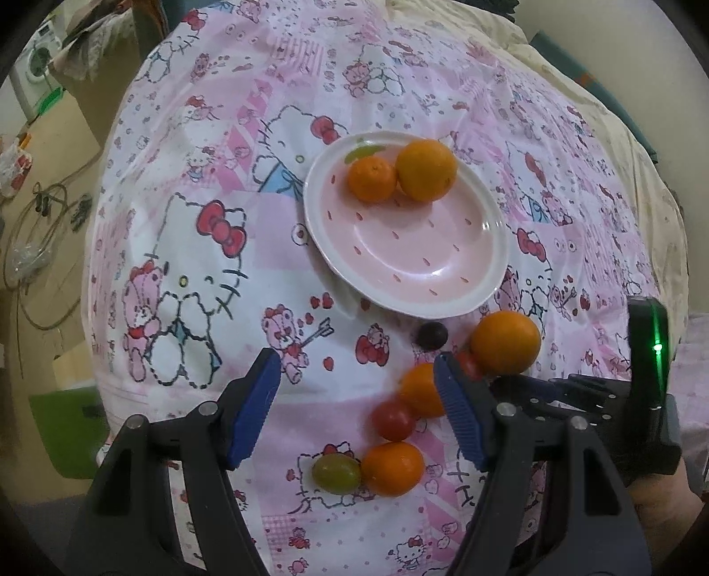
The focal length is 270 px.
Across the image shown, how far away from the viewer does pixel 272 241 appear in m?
0.191

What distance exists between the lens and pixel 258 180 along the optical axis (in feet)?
0.647

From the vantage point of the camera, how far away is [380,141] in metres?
0.253

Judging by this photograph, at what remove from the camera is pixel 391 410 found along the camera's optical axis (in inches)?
6.72

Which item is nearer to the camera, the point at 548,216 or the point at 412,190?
the point at 412,190

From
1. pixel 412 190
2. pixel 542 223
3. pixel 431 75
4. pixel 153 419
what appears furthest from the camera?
pixel 431 75

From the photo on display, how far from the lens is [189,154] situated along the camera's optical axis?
0.180 m

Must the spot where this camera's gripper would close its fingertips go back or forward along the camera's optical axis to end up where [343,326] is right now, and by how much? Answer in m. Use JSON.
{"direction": "forward", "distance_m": 0.067}

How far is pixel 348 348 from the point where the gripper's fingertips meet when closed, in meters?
0.066

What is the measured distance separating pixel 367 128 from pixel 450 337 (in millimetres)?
234

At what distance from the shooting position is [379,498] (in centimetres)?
15.5

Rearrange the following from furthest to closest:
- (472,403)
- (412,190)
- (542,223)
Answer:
(542,223)
(412,190)
(472,403)

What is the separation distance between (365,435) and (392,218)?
18.8cm

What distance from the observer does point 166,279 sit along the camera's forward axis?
155 mm

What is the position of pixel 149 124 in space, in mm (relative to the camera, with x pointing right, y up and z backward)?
(-240, 186, -207)

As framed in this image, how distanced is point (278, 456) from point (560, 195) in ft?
1.608

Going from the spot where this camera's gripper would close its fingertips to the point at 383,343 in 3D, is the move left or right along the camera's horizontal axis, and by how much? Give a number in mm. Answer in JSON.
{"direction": "right", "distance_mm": 22}

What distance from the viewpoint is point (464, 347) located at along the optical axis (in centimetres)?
22.0

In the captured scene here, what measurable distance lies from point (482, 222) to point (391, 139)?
0.423 feet

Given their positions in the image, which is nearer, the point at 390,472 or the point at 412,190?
the point at 390,472

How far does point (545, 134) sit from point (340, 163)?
454 millimetres

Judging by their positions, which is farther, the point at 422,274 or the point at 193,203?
the point at 422,274

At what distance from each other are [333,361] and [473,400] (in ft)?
0.401

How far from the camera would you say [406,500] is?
155 millimetres

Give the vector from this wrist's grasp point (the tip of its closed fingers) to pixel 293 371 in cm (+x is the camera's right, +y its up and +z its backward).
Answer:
(-4.1, -2.2, -4.0)

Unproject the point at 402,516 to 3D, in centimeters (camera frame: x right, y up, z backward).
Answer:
(3.4, -17.2, -14.5)

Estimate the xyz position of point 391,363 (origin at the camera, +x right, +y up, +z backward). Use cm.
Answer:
(2.7, -6.0, -20.1)
